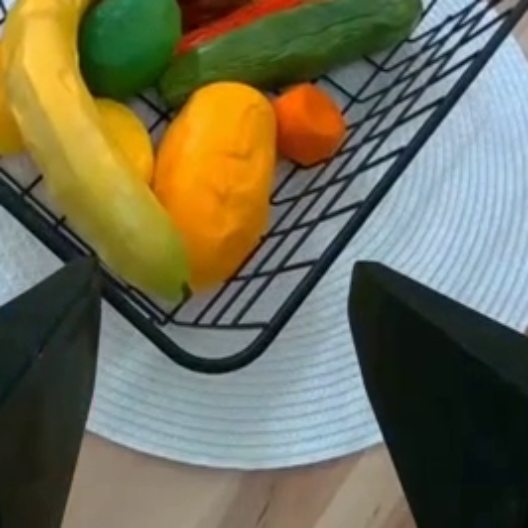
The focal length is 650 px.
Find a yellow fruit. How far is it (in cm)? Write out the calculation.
Location: (217, 151)
Opposite edges: (201, 287), (224, 84)
Size in pixels = sqrt((224 - 201)**2 + (287 - 84)**2) = 204 px
Actual size ~ 10.1 cm
Depth = focal length * actual size / size in pixels = 650 * 10.1 / 204 = 32.2 cm
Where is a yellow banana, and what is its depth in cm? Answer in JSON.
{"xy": [110, 205], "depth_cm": 27.5}
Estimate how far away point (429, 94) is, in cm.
38.8
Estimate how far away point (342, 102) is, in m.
0.382
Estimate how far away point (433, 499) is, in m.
0.080
